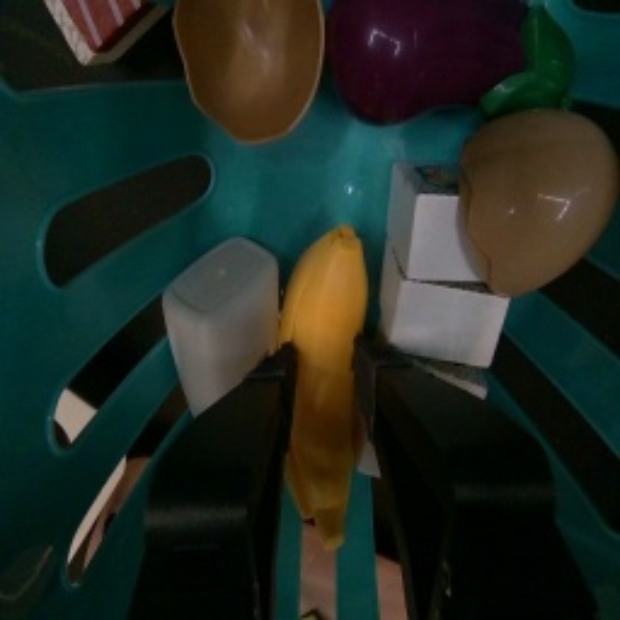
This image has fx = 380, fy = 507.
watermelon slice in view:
No.
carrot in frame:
No.
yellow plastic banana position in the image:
<323, 328>
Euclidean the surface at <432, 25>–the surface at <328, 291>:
7cm.
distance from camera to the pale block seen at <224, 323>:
12cm.
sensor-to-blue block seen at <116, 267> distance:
Blue block not visible.
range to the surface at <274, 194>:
15cm.
